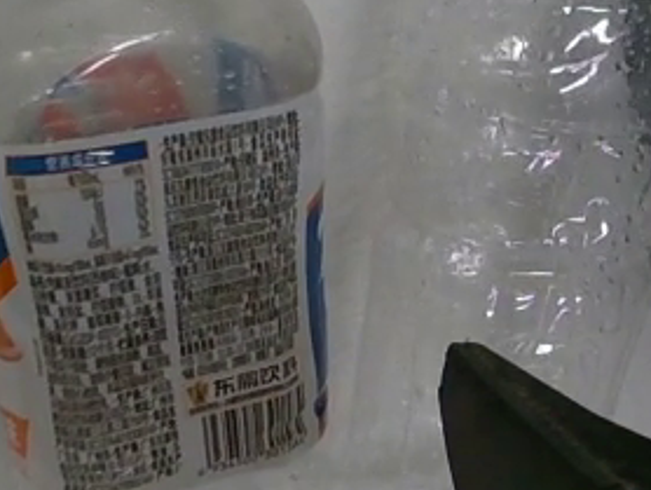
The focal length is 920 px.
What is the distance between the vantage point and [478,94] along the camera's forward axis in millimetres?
199

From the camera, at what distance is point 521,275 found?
21.5cm

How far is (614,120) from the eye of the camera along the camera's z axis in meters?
0.197

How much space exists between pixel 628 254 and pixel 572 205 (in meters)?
0.018

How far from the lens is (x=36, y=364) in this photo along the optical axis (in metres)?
0.148

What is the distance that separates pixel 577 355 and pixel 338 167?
0.072m

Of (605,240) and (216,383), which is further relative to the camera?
(605,240)

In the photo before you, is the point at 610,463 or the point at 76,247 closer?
the point at 610,463

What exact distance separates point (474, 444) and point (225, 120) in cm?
6.0

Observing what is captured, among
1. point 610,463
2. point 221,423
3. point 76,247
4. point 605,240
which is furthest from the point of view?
point 605,240

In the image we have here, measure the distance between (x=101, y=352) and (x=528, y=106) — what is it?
10.4cm

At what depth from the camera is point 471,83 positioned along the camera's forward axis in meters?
0.198

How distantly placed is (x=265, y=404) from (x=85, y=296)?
40mm

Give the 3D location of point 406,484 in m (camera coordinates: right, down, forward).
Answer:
(0.020, 0.060, 0.234)

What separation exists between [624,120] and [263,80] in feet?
0.294

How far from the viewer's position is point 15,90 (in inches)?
5.14

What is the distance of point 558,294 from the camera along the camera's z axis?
0.712 feet

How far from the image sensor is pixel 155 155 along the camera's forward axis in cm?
13.7

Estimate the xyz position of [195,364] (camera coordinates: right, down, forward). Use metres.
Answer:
(-0.022, 0.020, 0.154)

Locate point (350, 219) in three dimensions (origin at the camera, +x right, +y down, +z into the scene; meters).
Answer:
(0.005, -0.006, 0.227)

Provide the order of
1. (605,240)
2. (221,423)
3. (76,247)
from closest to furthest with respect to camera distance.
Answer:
(76,247)
(221,423)
(605,240)

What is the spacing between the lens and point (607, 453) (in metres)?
0.098

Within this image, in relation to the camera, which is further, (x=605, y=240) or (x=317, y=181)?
(x=605, y=240)
